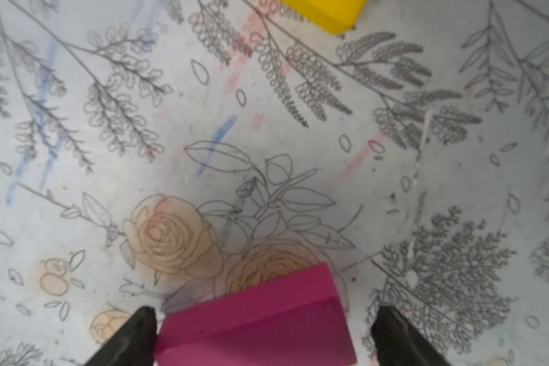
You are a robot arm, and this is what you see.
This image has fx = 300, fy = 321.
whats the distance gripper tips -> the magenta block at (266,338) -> 4 mm.
